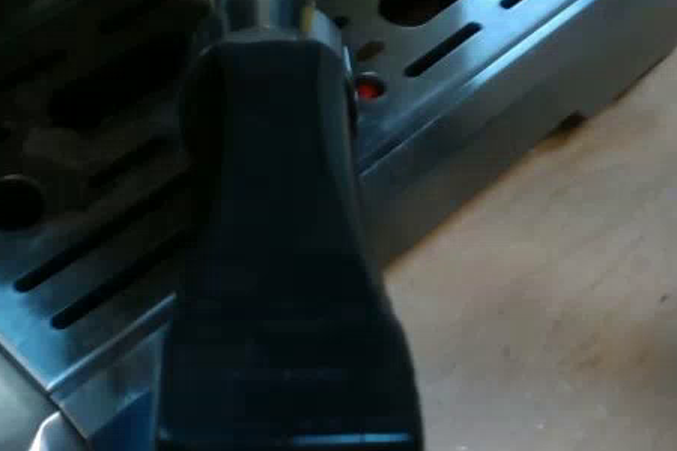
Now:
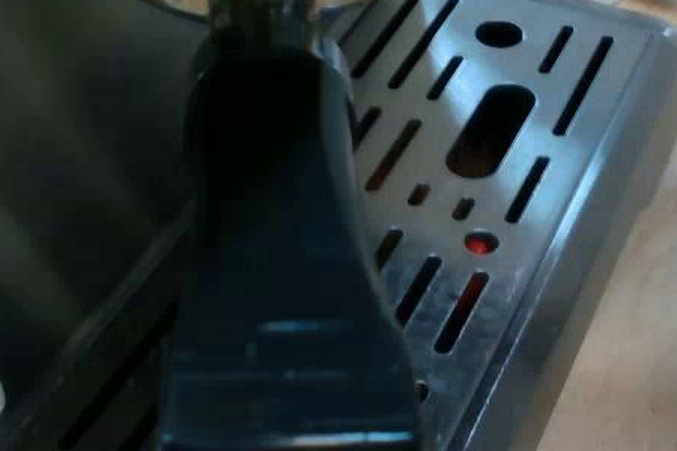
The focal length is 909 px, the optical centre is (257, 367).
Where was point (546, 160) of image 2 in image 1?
[477, 28]
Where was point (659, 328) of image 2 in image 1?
[551, 239]
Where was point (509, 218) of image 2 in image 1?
[408, 72]
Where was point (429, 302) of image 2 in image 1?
hidden
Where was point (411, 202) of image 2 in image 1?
hidden
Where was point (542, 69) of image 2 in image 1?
out of view
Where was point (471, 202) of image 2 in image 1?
[381, 46]
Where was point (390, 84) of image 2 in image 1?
out of view
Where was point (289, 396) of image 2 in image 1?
moved
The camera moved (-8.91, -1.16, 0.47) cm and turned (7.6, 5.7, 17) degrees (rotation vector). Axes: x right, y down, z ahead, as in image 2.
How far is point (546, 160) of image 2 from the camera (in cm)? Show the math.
Match in image 1: (477, 28)
Lens distortion: small
Corrected for the turn = (477, 28) rotated by (-7.6, -5.7, -17) degrees = (292, 128)
Shift in x = 292 - 546 = -254 px
Pixels from centre = 292 - 257 = 35 px
Depth = (focal length * move right - pixels from centre * move ahead) / shift = (909 * (-8.91) - 35 * 0.47) / (-254) = (-8099.19 - 16.45) / (-254) = -8115.64 / (-254) = 32.0 cm
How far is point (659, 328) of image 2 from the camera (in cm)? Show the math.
Match in image 1: (551, 239)
Lens distortion: small
Corrected for the turn = (551, 239) rotated by (-7.6, -5.7, -17) degrees = (421, 296)
Shift in x = 421 - 659 = -238 px
Pixels from centre = 421 - 257 = 164 px
Depth = (focal length * move right - pixels from centre * move ahead) / shift = (909 * (-8.91) - 164 * 0.47) / (-238) = (-8099.19 - 77.08) / (-238) = -8176.27 / (-238) = 34.4 cm
